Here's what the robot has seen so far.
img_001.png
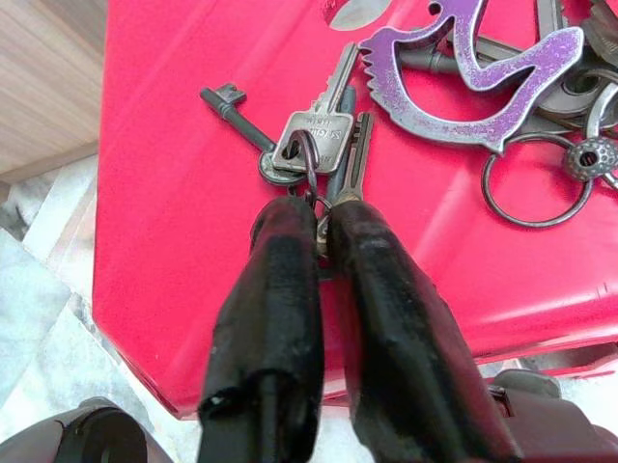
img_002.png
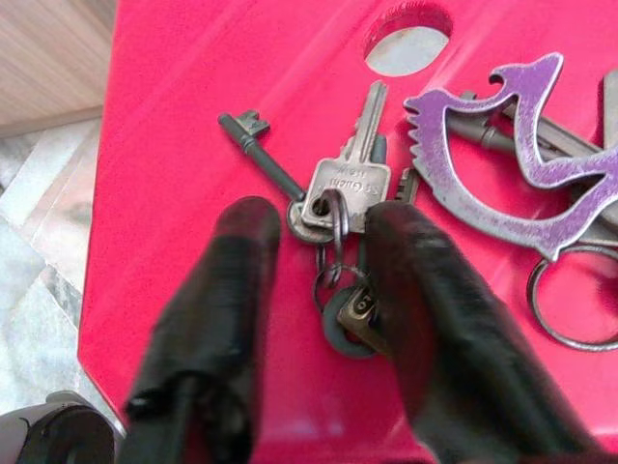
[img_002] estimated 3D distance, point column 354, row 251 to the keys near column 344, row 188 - 2 cm
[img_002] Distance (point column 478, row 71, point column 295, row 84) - 6 cm
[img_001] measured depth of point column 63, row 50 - 53 cm
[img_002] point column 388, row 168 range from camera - 11 cm
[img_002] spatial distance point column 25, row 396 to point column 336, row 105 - 76 cm
